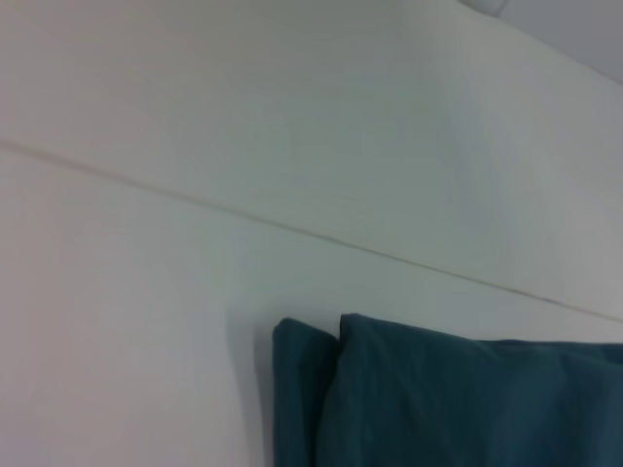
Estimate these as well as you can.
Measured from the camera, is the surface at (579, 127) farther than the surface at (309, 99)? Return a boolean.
True
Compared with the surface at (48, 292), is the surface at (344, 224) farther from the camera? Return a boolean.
True
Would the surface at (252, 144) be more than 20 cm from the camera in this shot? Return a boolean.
True
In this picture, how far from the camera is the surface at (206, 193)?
Roughly 32.3 cm.
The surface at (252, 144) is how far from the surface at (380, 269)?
Roughly 11.3 cm.
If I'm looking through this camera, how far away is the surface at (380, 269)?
Roughly 34.7 cm.
